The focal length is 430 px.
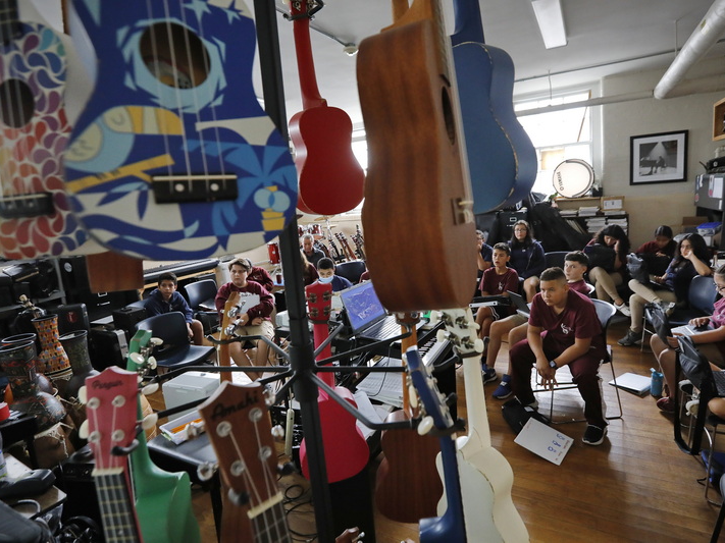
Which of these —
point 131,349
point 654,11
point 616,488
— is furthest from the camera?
point 654,11

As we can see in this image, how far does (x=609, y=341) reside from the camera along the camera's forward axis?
176 inches

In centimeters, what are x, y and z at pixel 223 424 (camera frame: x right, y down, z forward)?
(-18, 20, 57)

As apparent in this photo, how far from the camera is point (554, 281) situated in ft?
9.50

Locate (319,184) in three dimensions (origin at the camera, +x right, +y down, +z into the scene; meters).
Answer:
(-0.10, -0.20, 0.97)

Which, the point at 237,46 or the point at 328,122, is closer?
the point at 237,46

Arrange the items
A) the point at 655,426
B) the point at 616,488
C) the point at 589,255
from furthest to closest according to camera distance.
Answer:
1. the point at 589,255
2. the point at 655,426
3. the point at 616,488

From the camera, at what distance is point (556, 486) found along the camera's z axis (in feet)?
7.92

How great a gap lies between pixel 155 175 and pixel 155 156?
0.02 meters

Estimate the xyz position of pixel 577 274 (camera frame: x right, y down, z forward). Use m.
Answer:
(1.79, 0.03, 3.55)

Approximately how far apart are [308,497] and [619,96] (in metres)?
6.64

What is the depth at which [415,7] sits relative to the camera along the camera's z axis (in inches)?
25.9

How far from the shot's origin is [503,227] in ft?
22.0

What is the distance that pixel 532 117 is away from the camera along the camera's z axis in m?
7.44

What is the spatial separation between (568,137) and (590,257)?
3.32 meters

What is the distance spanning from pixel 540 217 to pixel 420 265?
662 cm

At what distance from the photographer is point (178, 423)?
6.87 feet

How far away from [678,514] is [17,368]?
3235mm

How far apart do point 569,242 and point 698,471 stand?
4.40 meters

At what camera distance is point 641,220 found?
265 inches

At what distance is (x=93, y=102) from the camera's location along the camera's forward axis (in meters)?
0.44

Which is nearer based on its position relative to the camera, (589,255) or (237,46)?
(237,46)
